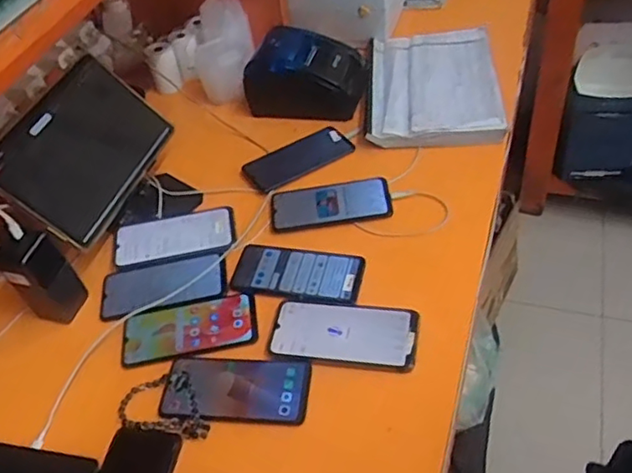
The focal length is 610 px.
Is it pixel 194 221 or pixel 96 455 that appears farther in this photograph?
pixel 194 221

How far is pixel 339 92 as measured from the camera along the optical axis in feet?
3.17

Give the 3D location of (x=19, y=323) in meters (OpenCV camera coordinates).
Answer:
(-0.372, 0.110, 0.760)

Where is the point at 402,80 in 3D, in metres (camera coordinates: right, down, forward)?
(0.140, -0.254, 0.986)

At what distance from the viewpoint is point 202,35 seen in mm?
1062

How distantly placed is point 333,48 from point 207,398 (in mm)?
597

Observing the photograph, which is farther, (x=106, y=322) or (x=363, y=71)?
(x=363, y=71)

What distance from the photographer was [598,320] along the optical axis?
1.59 metres

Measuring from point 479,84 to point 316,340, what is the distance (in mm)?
523

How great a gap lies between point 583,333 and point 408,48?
949 millimetres

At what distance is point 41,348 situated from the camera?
0.75m

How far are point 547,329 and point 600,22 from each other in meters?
0.79

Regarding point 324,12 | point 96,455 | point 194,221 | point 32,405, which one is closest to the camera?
point 96,455

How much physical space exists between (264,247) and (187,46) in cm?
46.6

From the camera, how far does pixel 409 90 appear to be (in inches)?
38.06

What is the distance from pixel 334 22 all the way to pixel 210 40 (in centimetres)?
22.5

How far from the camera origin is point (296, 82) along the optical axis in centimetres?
96.8

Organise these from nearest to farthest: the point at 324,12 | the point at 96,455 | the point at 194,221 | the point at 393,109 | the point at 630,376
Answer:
1. the point at 96,455
2. the point at 194,221
3. the point at 393,109
4. the point at 324,12
5. the point at 630,376

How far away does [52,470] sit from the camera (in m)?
0.63

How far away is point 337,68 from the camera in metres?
0.96

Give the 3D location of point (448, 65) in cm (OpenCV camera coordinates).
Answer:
(22.4, -29.0, 102.6)

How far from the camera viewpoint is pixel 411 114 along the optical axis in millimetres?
937

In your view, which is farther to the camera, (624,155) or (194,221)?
(624,155)
